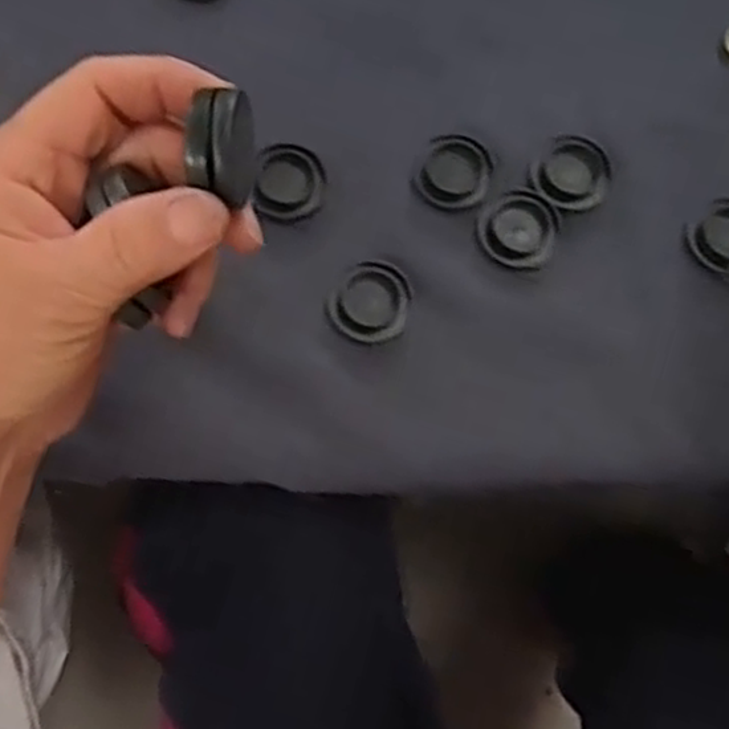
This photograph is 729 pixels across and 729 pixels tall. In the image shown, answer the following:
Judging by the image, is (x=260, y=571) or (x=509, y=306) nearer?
(x=509, y=306)

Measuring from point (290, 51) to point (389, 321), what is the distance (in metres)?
0.131

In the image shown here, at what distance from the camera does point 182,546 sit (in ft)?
1.396

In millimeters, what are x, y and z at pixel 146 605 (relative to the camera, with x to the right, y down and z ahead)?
(-94, 103, 421)

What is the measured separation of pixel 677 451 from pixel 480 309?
3.61 inches

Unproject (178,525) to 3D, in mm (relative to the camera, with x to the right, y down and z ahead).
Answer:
(-82, 70, 427)

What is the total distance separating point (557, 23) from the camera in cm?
42.3

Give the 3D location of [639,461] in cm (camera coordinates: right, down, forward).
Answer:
(10.3, 3.6, 36.8)

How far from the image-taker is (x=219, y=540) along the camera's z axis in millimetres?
427

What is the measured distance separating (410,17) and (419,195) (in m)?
0.088

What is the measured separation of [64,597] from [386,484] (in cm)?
22.6

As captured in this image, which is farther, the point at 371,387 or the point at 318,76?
the point at 318,76

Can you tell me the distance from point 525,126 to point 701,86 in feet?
0.259

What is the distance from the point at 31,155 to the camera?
26.3cm

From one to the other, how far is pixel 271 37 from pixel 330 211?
0.088 meters

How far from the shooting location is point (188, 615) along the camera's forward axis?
421 mm

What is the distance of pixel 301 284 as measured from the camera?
38.3 centimetres

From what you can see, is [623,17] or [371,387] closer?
[371,387]

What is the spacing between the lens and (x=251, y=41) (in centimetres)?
41.4

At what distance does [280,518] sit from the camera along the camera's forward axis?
42.7cm

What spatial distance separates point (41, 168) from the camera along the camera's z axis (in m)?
0.264
